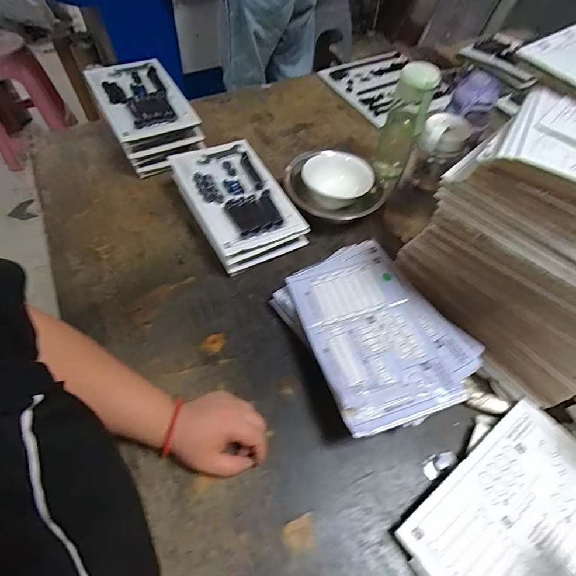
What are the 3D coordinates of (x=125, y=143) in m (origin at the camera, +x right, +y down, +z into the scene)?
(-0.296, -0.263, 0.653)

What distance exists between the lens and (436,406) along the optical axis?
420mm

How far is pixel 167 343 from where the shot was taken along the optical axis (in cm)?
52.3

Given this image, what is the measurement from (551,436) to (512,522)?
0.385 ft

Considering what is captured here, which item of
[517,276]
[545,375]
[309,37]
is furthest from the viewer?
[309,37]

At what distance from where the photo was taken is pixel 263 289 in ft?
1.915

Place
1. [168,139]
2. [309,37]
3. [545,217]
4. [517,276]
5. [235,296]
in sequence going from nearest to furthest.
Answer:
1. [545,217]
2. [517,276]
3. [235,296]
4. [168,139]
5. [309,37]

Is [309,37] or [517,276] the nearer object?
[517,276]

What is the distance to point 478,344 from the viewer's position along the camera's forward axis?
49.2 centimetres

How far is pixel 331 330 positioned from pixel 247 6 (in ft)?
3.657

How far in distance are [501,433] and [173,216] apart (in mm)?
607

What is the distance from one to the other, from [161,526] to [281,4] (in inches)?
53.94

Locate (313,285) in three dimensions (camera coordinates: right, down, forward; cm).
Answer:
(3.7, -0.4, 52.1)

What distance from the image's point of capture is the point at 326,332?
483 millimetres

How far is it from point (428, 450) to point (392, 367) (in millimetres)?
119

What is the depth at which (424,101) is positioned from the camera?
62.0 centimetres

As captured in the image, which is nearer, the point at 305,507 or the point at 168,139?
the point at 305,507

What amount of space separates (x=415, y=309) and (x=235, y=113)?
646 mm

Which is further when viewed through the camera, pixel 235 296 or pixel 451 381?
pixel 235 296

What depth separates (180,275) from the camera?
0.596m

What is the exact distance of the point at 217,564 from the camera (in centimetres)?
38.7

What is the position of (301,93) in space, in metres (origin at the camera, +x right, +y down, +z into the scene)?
(0.035, -0.499, 0.918)

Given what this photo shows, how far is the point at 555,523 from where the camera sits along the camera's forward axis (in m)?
0.392
